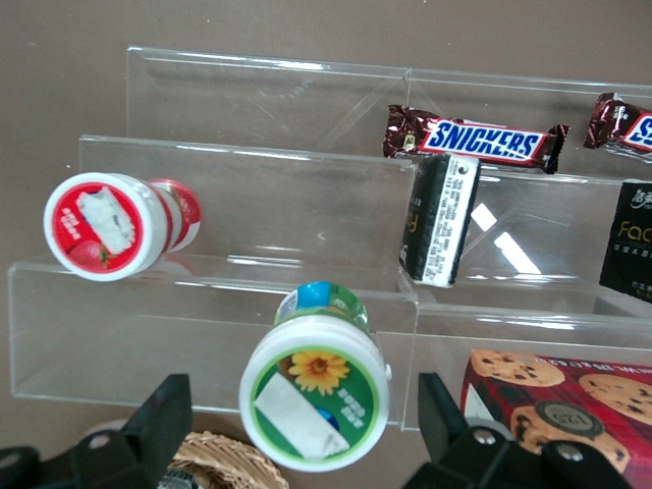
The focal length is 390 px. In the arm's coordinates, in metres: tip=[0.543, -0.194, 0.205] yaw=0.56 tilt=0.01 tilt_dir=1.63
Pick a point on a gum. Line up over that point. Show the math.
Gum: pixel (316, 402)
Spot straight below the gripper: (306, 379)
Gap right in the picture ≈ 0.005 m
Gap up in the picture ≈ -0.001 m
Picture right, in the arm's axes = (cos(yaw), sin(yaw)) = (cos(0.56), sin(0.56)) = (0.847, 0.531)
Picture up, in the arm's axes = (-sin(yaw), cos(yaw)) = (-0.531, 0.847)
Move = gap right × picture right + gap up × picture up = 0.005 × (0.847, 0.531) + (-0.001) × (-0.531, 0.847) = (0.005, 0.002) m
Goal = tip + move = (0.543, -0.194) + (0.005, 0.002) = (0.548, -0.192) m
Distance to move = √(0.005² + 0.002²) = 0.005 m
Lined up to begin with (within 0.02 m)? 0.005 < 0.02, so yes
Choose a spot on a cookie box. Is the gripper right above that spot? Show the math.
Cookie box: pixel (555, 402)
Spot straight below the gripper: (306, 379)
Gap right in the picture ≈ 0.109 m
Gap up in the picture ≈ -0.021 m
Picture right, in the arm's axes = (cos(yaw), sin(yaw)) = (cos(0.56), sin(0.56)) = (0.847, 0.531)
Picture up, in the arm's axes = (-sin(yaw), cos(yaw)) = (-0.531, 0.847)
Move = gap right × picture right + gap up × picture up = 0.109 × (0.847, 0.531) + (-0.021) × (-0.531, 0.847) = (0.103, 0.040) m
Goal = tip + move = (0.543, -0.194) + (0.103, 0.040) = (0.646, -0.154) m
Distance to move = √(0.103² + 0.040²) = 0.110 m
Lined up (within 0.02 m)? 0.110 ≥ 0.02, so no
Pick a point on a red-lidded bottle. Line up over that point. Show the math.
Red-lidded bottle: pixel (112, 224)
Spot straight below the gripper: (306, 379)
Gap right in the picture ≈ -0.097 m
Gap up in the picture ≈ 0.060 m
Picture right, in the arm's axes = (cos(yaw), sin(yaw)) = (cos(0.56), sin(0.56)) = (0.847, 0.531)
Picture up, in the arm's axes = (-sin(yaw), cos(yaw)) = (-0.531, 0.847)
Move = gap right × picture right + gap up × picture up = -0.097 × (0.847, 0.531) + 0.060 × (-0.531, 0.847) = (-0.114, -0.001) m
Goal = tip + move = (0.543, -0.194) + (-0.114, -0.001) = (0.429, -0.195) m
Distance to move = √((-0.114)² + (-0.001)²) = 0.114 m
Lined up to begin with (within 0.02 m)? 0.114 ≥ 0.02, so no
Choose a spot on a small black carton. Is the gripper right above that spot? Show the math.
Small black carton: pixel (442, 219)
Spot straight below the gripper: (306, 379)
Gap right in the picture ≈ 0.074 m
Gap up in the picture ≈ 0.058 m
Picture right, in the arm's axes = (cos(yaw), sin(yaw)) = (cos(0.56), sin(0.56)) = (0.847, 0.531)
Picture up, in the arm's axes = (-sin(yaw), cos(yaw)) = (-0.531, 0.847)
Move = gap right × picture right + gap up × picture up = 0.074 × (0.847, 0.531) + 0.058 × (-0.531, 0.847) = (0.032, 0.088) m
Goal = tip + move = (0.543, -0.194) + (0.032, 0.088) = (0.575, -0.106) m
Distance to move = √(0.032² + 0.088²) = 0.094 m
Lined up (within 0.02 m)? 0.094 ≥ 0.02, so no
